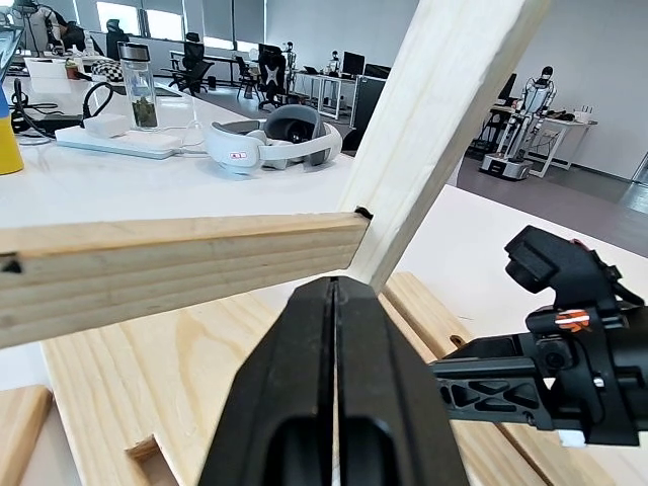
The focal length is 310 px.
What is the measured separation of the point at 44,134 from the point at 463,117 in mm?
869

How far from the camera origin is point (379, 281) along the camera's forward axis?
0.420 feet

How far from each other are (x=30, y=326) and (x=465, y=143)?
0.133 m

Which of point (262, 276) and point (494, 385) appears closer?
point (262, 276)

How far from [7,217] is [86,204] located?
0.080 metres

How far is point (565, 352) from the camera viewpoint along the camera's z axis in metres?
0.128

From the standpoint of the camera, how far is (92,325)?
0.238 feet

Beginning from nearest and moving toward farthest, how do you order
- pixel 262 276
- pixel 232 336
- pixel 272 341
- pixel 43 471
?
pixel 272 341 → pixel 262 276 → pixel 43 471 → pixel 232 336

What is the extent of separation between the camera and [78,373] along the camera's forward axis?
0.182 m

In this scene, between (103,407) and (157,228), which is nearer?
(157,228)

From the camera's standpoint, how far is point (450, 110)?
0.335 ft

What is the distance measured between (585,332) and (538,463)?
9.4cm

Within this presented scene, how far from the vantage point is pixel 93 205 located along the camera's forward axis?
1.344 ft

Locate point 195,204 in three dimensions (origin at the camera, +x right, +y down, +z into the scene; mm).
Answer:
(-198, -90, 450)

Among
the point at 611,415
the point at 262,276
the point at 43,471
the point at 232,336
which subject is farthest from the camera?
the point at 232,336

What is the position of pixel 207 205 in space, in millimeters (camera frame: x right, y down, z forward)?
(-182, -88, 451)

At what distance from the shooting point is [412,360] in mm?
66

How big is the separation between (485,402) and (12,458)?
22.2cm

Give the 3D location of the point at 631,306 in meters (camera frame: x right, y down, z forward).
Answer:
(0.131, 0.018, 0.133)

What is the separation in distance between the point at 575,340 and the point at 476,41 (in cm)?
12.3

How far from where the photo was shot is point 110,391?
0.175 m

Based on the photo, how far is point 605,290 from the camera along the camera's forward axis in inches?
5.15

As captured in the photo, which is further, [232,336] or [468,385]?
[232,336]
